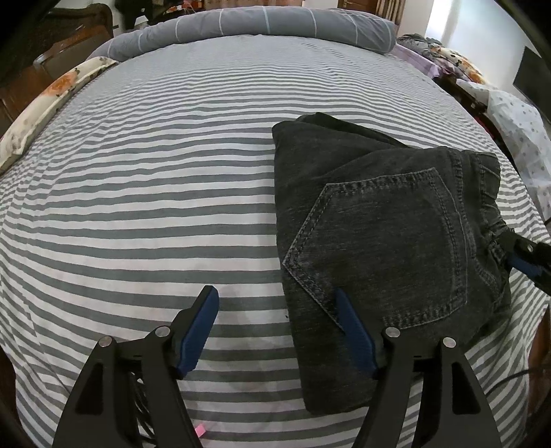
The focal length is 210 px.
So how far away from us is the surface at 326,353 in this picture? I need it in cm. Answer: Roughly 10 centimeters.
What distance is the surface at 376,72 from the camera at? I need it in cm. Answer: Roughly 39 centimeters.
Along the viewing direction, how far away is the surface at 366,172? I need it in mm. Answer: Roughly 130 millimeters.
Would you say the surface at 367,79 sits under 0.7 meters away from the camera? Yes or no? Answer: Yes.
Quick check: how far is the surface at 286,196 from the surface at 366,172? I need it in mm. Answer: Roughly 57 millimeters.
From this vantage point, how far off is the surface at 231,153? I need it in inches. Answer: Roughly 7 inches.
